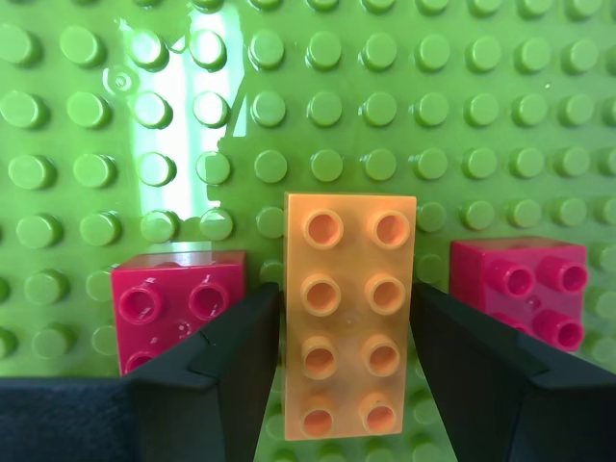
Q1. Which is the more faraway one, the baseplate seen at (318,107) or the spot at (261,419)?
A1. baseplate seen at (318,107)

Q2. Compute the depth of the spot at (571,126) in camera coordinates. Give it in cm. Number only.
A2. 12.0

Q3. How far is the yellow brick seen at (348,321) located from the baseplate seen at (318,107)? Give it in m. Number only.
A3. 0.061

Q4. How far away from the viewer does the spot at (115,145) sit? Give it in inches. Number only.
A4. 4.1

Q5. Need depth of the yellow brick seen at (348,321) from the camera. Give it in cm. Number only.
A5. 9.5

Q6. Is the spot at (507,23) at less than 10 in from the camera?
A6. yes

